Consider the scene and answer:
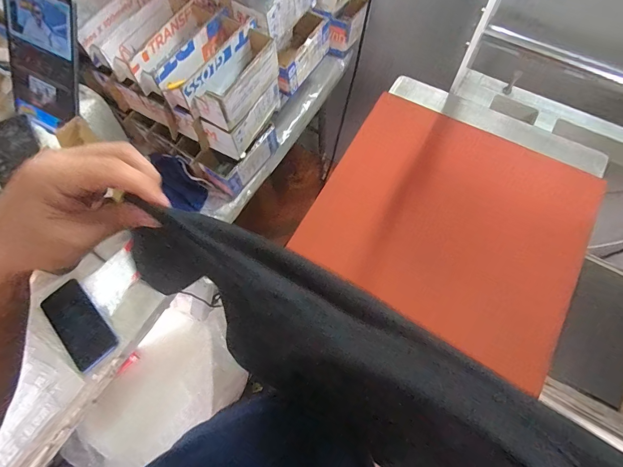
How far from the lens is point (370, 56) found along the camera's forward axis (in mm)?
1010

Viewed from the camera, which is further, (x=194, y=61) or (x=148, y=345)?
(x=148, y=345)

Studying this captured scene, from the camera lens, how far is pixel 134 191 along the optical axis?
0.813 feet

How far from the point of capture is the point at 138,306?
0.658 metres

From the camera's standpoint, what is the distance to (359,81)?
107.1 cm

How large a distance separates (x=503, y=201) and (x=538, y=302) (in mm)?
173

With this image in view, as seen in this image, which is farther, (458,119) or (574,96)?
(574,96)

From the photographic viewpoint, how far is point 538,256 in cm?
54.1

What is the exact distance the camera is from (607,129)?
800 mm

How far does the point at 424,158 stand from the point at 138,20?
0.558 m

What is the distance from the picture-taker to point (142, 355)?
3.311ft

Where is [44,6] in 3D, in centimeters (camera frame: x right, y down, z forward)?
(-44.2, -37.6, 58.0)

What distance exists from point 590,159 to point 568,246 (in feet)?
0.607

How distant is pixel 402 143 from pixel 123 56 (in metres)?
0.522

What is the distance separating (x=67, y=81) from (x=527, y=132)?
835 mm

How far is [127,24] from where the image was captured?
23.80 inches

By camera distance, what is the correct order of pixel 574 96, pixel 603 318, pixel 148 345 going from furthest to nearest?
pixel 148 345 → pixel 574 96 → pixel 603 318

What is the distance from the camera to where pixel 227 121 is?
1.892 ft

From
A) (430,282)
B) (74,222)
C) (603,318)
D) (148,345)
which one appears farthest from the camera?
(148,345)

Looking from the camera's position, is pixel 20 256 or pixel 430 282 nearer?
pixel 20 256

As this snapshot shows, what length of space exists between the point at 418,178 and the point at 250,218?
1.006m

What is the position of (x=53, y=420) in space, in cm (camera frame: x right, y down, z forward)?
(-42.8, 31.0, 58.1)

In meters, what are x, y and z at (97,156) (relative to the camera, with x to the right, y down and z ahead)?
(-0.147, -0.053, 0.241)
